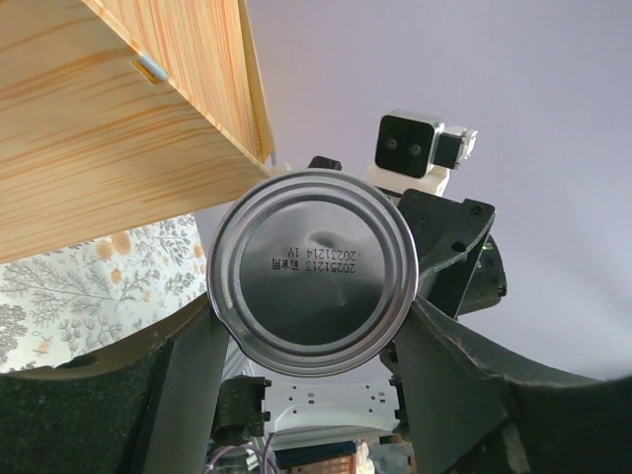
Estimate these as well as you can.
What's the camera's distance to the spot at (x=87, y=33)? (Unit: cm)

Depth: 12.4 cm.

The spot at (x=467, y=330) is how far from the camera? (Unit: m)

Close to 0.096 m.

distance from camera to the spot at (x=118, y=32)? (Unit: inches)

Depth: 5.0 in.

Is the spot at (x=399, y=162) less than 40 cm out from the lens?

Yes

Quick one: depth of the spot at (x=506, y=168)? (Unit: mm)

Approximately 751 mm.

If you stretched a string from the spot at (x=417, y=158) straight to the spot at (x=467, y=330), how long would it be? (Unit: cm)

It comes to 20.2 cm.

